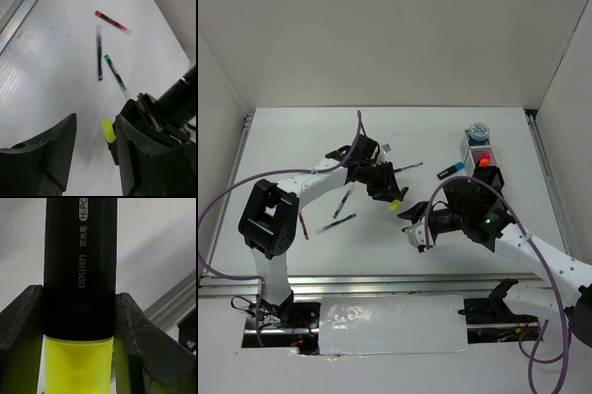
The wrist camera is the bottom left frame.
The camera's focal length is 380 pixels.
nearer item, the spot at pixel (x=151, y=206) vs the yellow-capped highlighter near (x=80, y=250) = The yellow-capped highlighter near (x=80, y=250).
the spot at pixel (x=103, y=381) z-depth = 15.2 cm.
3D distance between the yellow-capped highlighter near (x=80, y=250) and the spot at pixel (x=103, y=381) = 5.2 cm.
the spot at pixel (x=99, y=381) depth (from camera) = 15.0 cm.
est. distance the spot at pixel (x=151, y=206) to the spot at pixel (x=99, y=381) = 19.7 cm.
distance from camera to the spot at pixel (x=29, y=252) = 24.6 cm.
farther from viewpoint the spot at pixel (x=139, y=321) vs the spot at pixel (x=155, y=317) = The spot at pixel (x=155, y=317).
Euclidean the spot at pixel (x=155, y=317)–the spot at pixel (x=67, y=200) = 31.1 cm.
